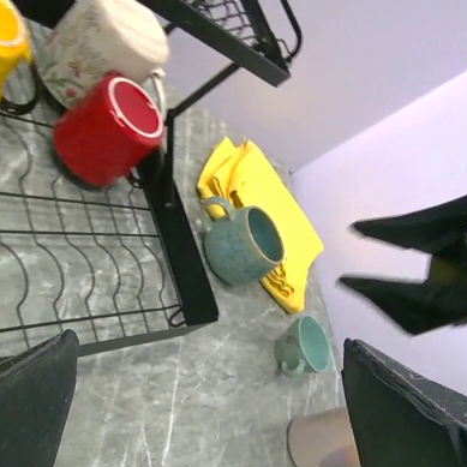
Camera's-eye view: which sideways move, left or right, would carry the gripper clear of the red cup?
Right.
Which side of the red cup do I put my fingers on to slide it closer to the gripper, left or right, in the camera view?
Left.
